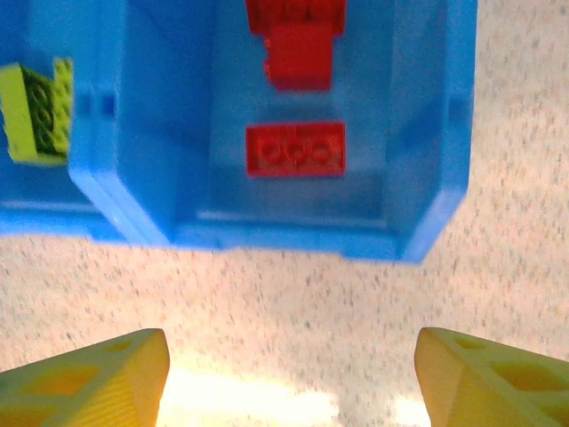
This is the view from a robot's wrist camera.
In the image, which direction should the red lego near x=289, y=150 be nudged to increase its distance from the lime green lego near x=36, y=102, left or right?
Answer:
Right
If the robot turns its camera a little to the right, does the lime green lego near x=36, y=102 move toward the middle of the view?
Answer:
No
